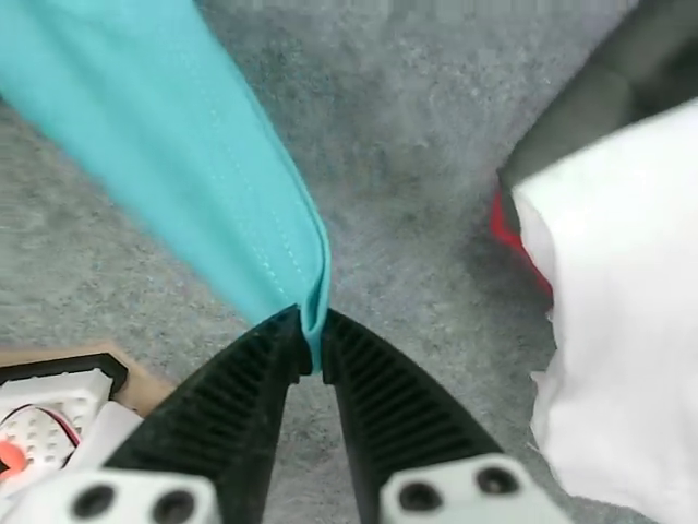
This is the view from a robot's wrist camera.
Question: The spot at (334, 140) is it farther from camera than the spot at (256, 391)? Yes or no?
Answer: Yes

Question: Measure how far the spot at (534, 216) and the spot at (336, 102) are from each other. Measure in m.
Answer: 0.086

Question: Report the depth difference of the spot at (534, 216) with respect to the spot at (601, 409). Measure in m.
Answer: -0.036

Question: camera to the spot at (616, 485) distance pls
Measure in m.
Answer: 0.185

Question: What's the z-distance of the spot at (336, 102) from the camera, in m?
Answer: 0.181

